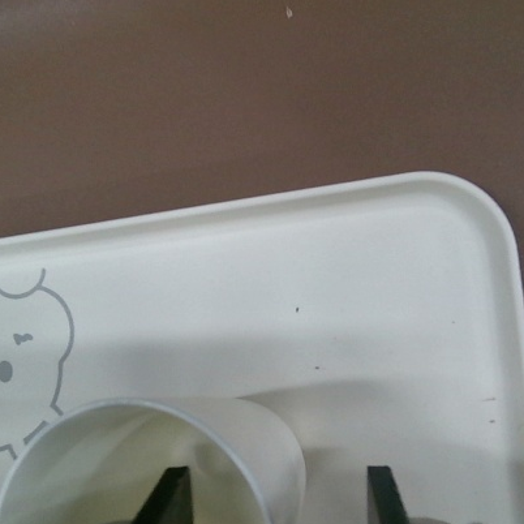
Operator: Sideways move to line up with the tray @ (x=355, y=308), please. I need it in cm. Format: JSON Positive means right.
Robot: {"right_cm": 3.0}
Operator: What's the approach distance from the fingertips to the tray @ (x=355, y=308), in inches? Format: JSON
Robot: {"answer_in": 1.6}
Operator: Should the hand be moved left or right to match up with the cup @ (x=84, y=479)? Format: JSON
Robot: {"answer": "left"}
